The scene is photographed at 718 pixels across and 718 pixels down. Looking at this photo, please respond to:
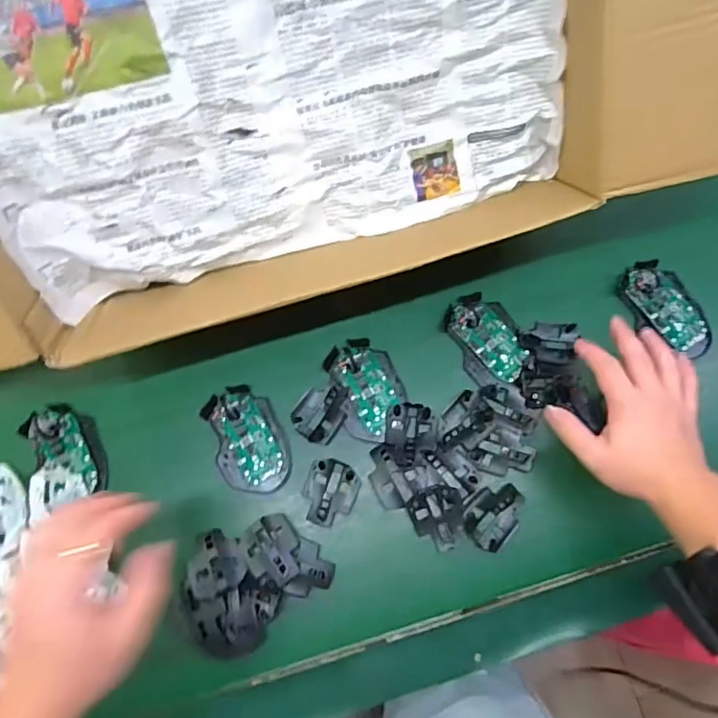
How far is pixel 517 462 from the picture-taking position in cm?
54.8

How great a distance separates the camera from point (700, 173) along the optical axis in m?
0.474

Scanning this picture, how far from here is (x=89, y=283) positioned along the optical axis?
1.736 ft

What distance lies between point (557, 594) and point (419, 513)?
159 millimetres

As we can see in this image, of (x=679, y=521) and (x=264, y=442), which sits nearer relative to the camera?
(x=679, y=521)

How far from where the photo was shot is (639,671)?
1053 mm

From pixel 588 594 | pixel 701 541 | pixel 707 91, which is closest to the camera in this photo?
pixel 701 541

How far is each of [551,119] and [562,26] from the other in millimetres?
75

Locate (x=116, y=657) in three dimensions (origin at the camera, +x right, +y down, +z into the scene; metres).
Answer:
(-0.153, 0.189, 0.336)

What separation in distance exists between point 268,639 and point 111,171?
1.485 ft

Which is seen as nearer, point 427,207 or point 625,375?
point 625,375

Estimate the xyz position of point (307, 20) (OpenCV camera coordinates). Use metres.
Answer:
(-0.042, -0.276, 0.460)

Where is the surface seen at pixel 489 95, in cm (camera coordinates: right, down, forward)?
(11.9, -23.8, 50.5)

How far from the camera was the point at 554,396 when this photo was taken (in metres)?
0.557

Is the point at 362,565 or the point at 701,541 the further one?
the point at 362,565

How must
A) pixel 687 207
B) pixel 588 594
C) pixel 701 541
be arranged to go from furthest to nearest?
pixel 687 207 → pixel 588 594 → pixel 701 541

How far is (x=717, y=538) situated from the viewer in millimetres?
375

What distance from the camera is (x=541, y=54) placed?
483 millimetres

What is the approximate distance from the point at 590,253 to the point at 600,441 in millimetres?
279

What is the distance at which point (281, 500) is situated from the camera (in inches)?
21.76

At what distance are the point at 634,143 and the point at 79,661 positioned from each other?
1.806 feet

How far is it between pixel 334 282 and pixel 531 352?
0.232 meters

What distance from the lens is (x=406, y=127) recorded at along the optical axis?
0.511m
